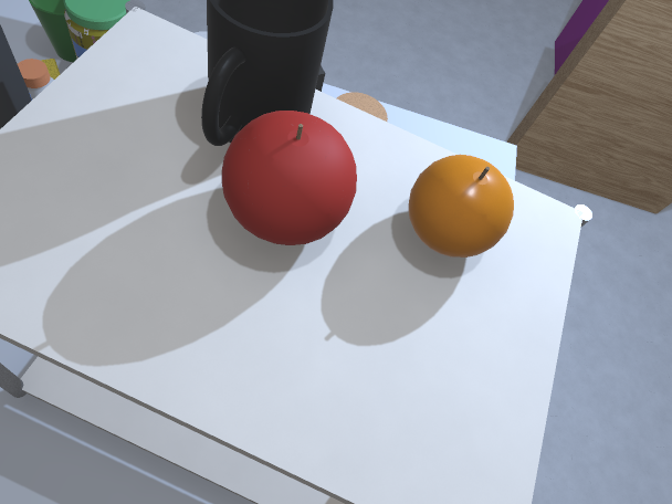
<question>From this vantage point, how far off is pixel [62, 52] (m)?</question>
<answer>Approx. 0.721 metres.</answer>
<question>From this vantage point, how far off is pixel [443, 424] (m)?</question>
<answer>Approx. 0.307 metres.</answer>
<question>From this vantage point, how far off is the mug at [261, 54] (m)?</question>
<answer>Approx. 0.300 metres.</answer>
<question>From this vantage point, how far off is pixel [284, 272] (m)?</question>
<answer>Approx. 0.334 metres.</answer>
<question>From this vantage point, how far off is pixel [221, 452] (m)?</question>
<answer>Approx. 0.520 metres.</answer>
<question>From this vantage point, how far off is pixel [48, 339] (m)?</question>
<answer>Approx. 0.287 metres.</answer>
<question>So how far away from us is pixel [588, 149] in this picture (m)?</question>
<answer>Approx. 1.623 metres.</answer>
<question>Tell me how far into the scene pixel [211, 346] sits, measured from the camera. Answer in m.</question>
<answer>Approx. 0.302 metres.</answer>
